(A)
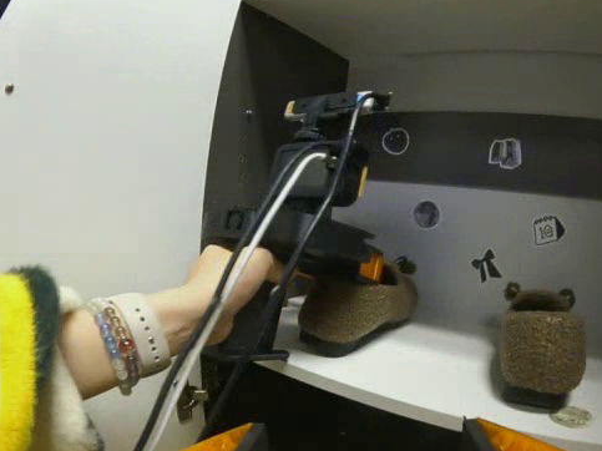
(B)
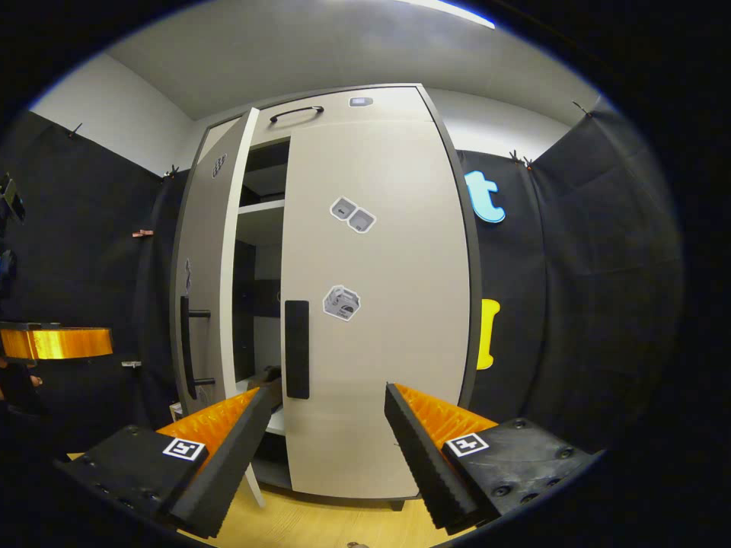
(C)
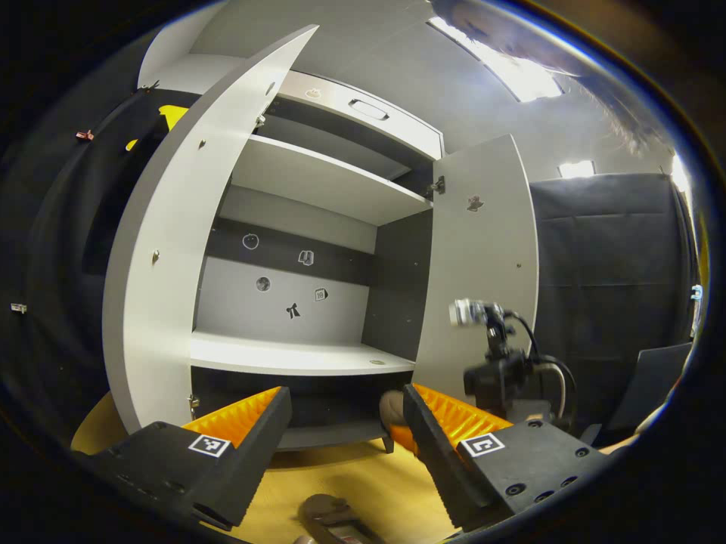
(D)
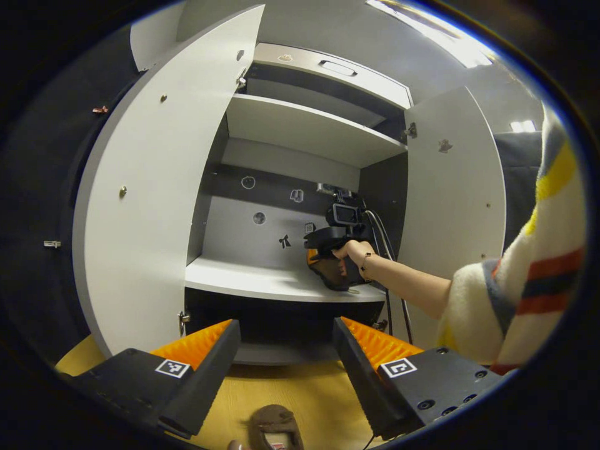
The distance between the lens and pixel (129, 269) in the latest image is 127 mm.
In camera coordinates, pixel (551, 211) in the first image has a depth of 440 mm.
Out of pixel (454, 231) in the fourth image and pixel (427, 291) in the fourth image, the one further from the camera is pixel (454, 231) in the fourth image.
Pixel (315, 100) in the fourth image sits 531 mm from the camera.
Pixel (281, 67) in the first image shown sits 514 mm from the camera.
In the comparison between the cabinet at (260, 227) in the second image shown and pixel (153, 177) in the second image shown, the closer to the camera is the cabinet at (260, 227) in the second image shown.
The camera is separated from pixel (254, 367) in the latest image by 430 mm.
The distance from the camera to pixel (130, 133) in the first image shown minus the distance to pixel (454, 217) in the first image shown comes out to -172 mm.
